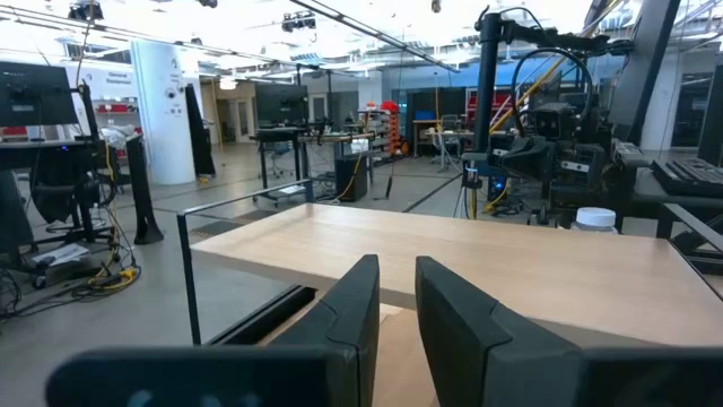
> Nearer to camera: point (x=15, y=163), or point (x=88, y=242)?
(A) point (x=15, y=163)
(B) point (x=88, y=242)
(A)
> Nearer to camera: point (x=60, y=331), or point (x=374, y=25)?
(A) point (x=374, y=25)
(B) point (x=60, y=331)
(B)
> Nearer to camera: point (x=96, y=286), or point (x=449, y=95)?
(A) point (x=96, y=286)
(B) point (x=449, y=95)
(A)
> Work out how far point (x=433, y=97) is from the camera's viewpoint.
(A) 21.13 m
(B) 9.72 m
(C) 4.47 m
(C)
